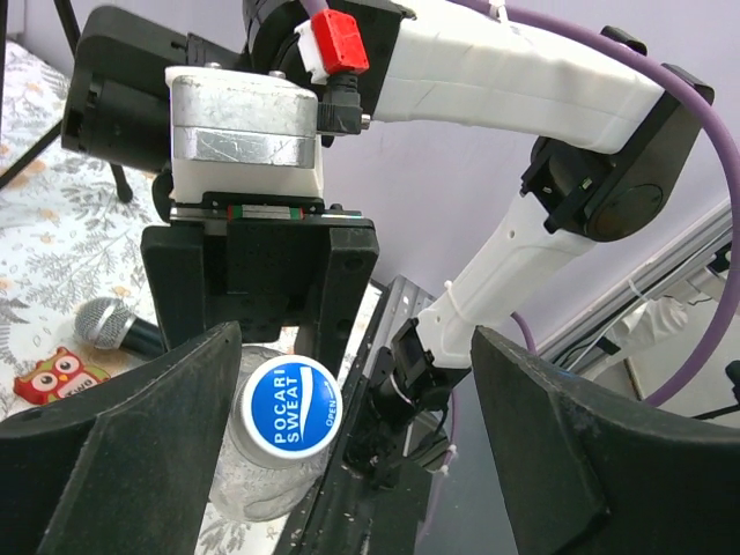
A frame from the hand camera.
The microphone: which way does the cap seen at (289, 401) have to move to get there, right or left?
left
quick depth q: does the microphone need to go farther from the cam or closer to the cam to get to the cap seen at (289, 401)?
closer
